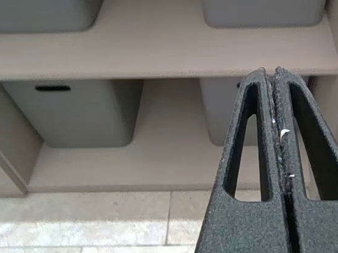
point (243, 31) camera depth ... 74.2 cm
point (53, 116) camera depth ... 100.8 cm
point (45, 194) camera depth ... 110.9 cm
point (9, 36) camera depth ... 81.4 cm
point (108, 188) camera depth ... 107.9 cm
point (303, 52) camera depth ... 69.1 cm
